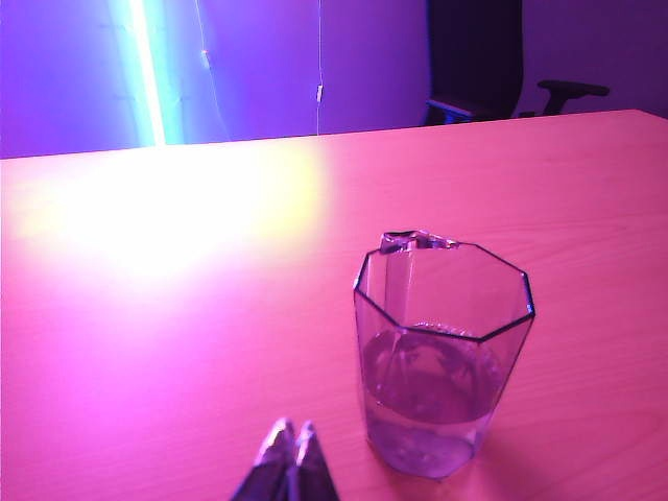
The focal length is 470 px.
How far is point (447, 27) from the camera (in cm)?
154.9
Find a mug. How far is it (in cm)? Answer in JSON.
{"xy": [444, 354], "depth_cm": 18.8}
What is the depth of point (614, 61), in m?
2.219
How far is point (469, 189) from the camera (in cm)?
56.8
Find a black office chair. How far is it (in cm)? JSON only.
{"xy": [474, 57], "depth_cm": 163.9}
